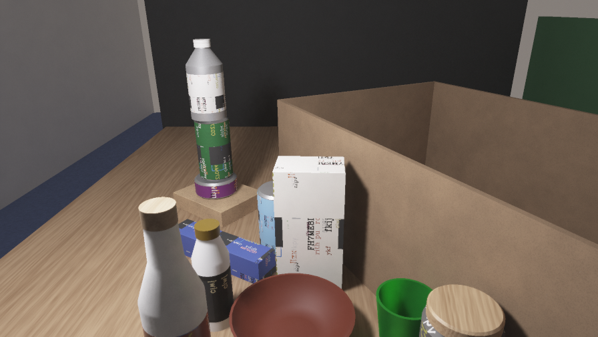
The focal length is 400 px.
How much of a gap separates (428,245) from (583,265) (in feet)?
0.55

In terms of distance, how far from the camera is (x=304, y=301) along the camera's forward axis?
21.37 inches

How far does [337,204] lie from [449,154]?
50.0cm

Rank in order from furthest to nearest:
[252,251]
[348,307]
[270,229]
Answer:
1. [270,229]
2. [252,251]
3. [348,307]

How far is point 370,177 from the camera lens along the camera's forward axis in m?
0.53

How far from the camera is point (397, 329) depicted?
42.3 cm

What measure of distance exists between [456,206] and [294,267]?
25.6cm

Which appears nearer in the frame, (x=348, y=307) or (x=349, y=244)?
(x=348, y=307)

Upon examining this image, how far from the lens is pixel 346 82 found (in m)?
1.32

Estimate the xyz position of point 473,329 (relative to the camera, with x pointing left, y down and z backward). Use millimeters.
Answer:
(-146, 134, -334)

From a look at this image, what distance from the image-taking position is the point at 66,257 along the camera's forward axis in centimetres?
67.0

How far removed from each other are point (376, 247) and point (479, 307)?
0.20m

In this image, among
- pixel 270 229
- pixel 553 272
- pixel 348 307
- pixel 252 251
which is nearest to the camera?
pixel 553 272

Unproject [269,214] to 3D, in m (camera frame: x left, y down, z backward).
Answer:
(0.047, 0.074, -0.634)

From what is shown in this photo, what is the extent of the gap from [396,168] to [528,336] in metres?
0.21

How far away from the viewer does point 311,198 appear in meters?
0.53

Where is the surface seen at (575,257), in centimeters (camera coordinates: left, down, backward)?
(-20.9, 6.7, -30.2)

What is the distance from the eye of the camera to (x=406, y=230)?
0.48 m

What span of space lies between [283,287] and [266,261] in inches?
2.32

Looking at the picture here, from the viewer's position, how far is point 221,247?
1.587 feet

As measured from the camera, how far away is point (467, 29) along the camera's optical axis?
124.6cm

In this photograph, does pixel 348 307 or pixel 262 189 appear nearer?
pixel 348 307

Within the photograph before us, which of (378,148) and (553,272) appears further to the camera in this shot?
(378,148)
